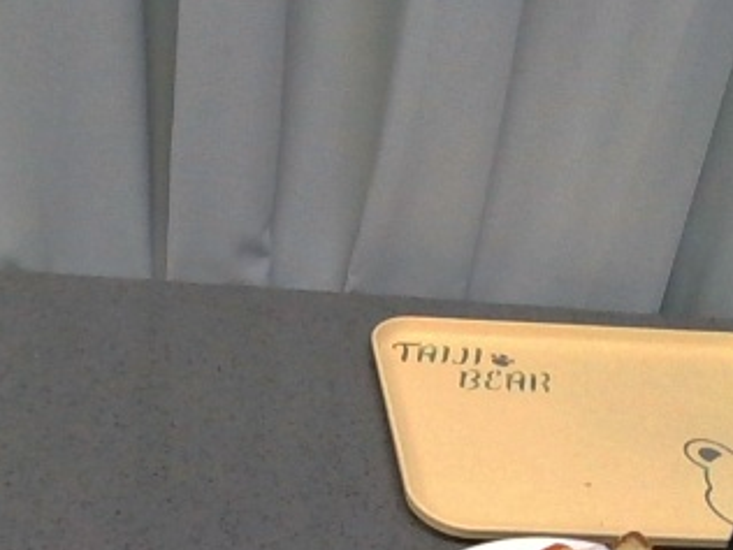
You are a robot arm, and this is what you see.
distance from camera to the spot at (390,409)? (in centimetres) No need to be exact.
60 cm
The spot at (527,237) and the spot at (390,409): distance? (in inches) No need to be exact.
9 in
